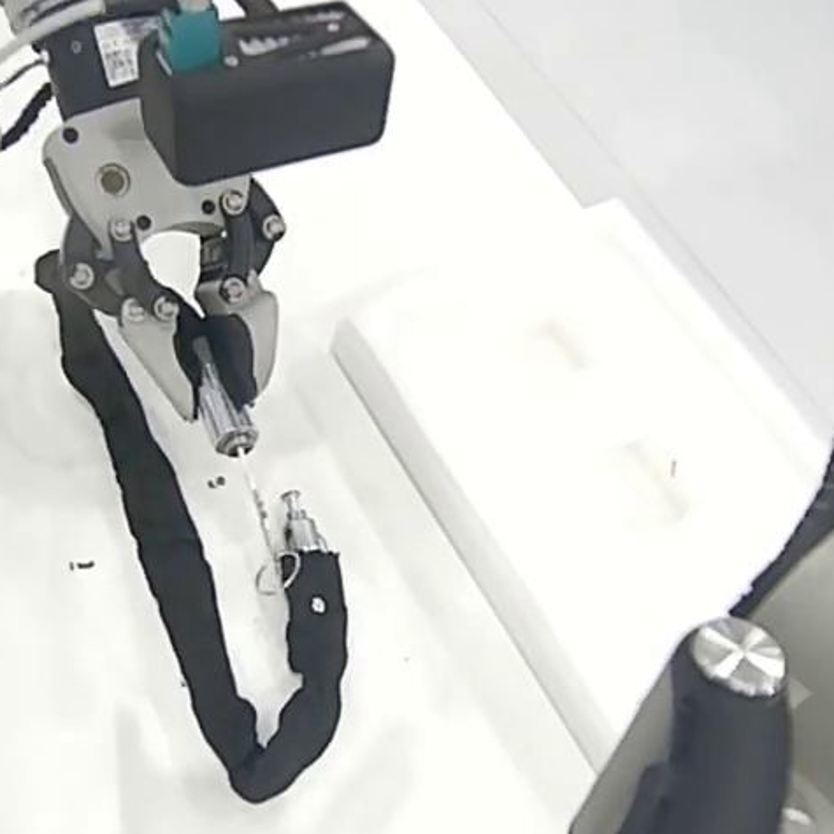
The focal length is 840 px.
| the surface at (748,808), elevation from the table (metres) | 0.363 |
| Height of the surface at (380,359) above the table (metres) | 0.037 |
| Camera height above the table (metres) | 0.434 |
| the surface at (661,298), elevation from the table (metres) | 0.037 |
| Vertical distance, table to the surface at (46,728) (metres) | 0.000 |
